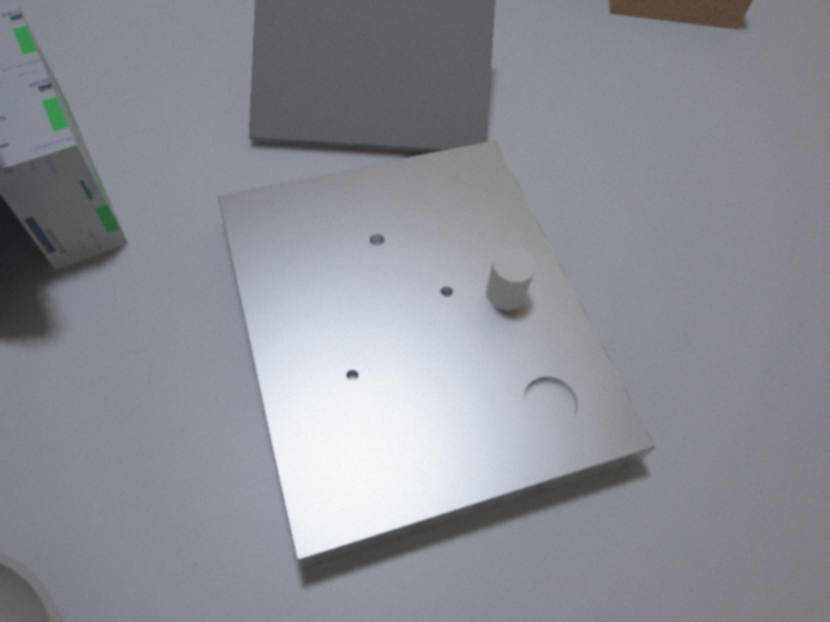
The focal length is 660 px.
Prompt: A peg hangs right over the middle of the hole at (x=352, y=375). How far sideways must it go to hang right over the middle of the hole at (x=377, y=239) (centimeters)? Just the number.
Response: 7

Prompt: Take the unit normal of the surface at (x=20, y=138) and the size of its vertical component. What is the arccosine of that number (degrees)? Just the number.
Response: 0

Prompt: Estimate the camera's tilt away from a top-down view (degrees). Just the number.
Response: 32

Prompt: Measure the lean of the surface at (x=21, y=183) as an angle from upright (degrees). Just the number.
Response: 0

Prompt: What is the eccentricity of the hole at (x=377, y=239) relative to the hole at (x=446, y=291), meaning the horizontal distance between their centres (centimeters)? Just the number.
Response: 4

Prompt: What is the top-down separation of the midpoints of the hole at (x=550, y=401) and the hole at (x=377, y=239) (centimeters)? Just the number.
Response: 11

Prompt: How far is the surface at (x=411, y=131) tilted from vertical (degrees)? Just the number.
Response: 56

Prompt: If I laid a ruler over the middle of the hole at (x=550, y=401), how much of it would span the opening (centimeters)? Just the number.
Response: 2

